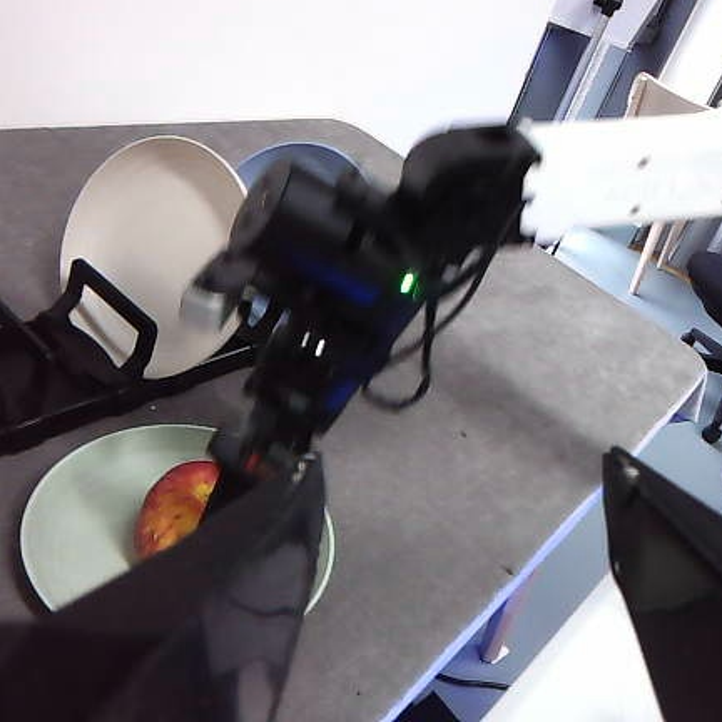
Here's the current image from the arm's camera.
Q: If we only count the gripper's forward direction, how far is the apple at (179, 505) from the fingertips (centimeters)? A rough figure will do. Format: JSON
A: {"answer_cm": 32}
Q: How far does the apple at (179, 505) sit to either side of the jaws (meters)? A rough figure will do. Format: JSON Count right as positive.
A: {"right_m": -0.19}
